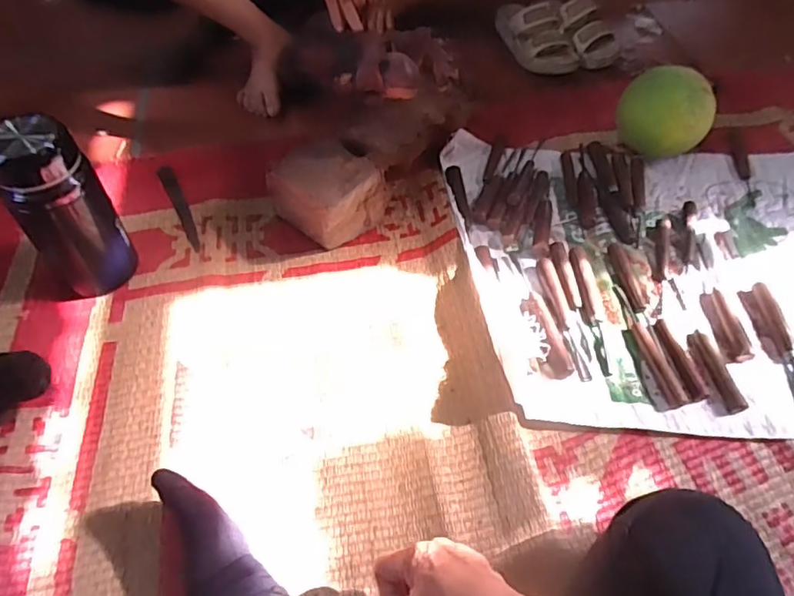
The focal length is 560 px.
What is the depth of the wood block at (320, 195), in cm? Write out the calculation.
Edges: (282, 158), (375, 225)
True size: about 15.9 cm
Apparent size = sqrt((375 - 282)^2 + (225 - 158)^2) = 115 px
Depth = focal length * true size / apparent size = 560 * 15.9 / 115 = 77.4 cm
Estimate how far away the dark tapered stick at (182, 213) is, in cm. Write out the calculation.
Edges: (161, 166), (200, 248)
True size: about 13.3 cm
Apparent size = sqrt((200 - 161)^2 + (248 - 166)^2) = 91 px
Depth = focal length * true size / apparent size = 560 * 13.3 / 91 = 81.8 cm
